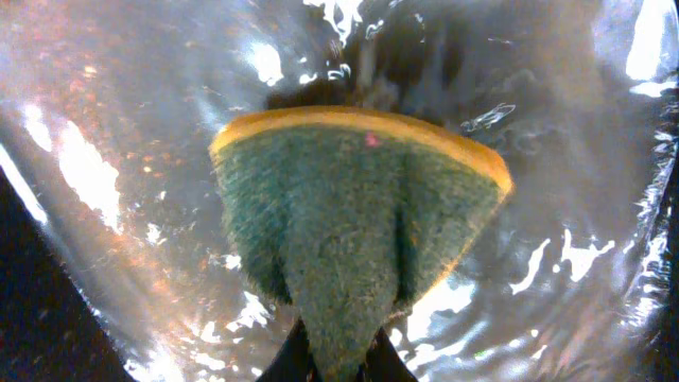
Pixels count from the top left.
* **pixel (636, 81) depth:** 8 centimeters
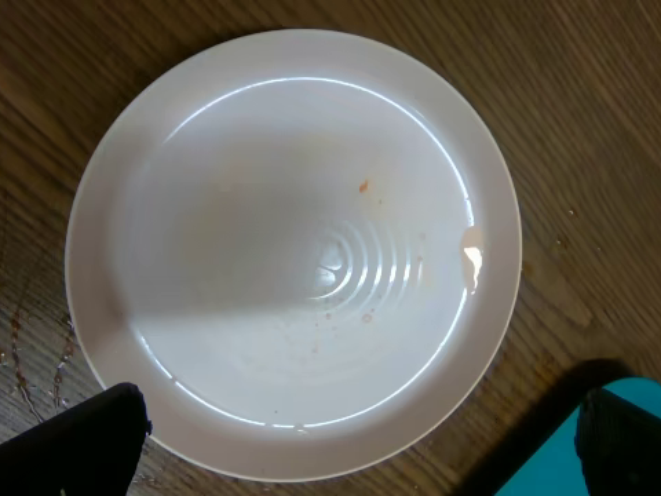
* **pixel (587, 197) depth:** 24 centimeters
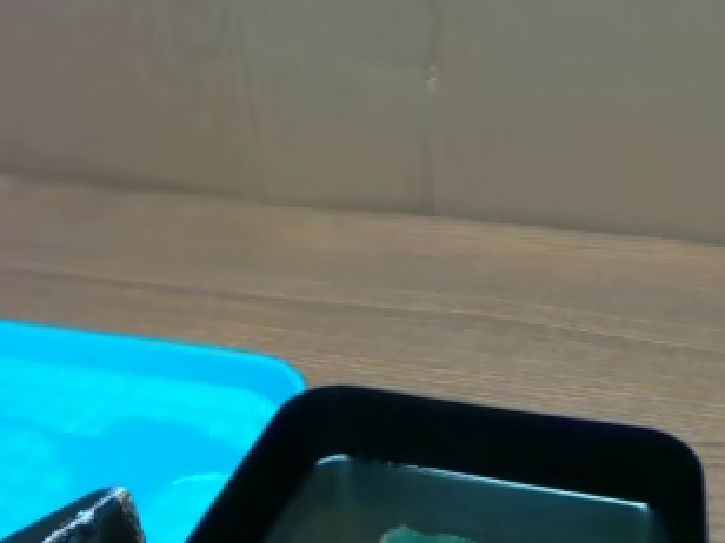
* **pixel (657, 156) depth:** 56 centimeters
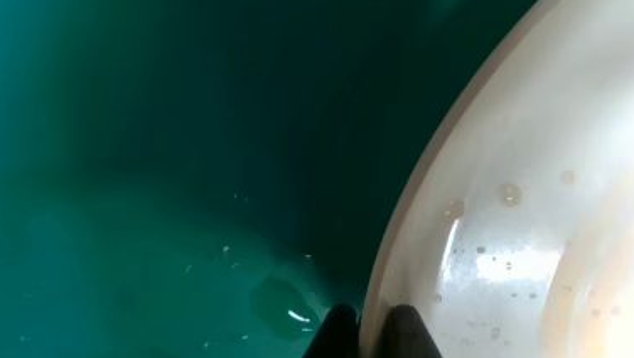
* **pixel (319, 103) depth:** 9 centimeters
